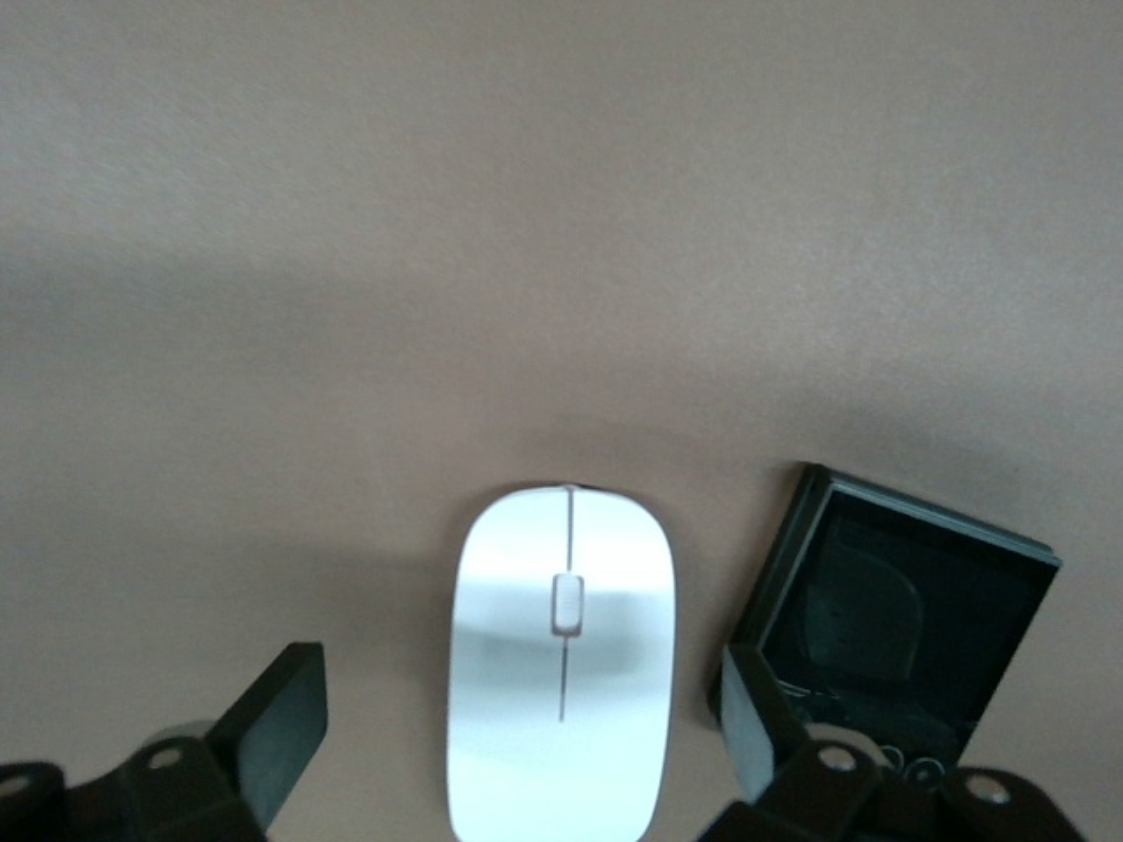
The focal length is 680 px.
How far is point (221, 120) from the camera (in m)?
0.160
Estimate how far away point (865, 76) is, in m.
0.167
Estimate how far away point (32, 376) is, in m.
0.167
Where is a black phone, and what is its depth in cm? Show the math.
Location: (895, 614)
Opposite edges: (768, 553), (1000, 673)
Apparent span = sqrt((1000 - 768)**2 + (673 - 553)**2) = 261 px
Physical span ~ 7.5 cm
Distance = focal length * physical span / apparent span = 680 * 7.5 / 261 = 19.5 cm
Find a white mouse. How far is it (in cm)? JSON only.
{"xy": [562, 658], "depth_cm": 16.4}
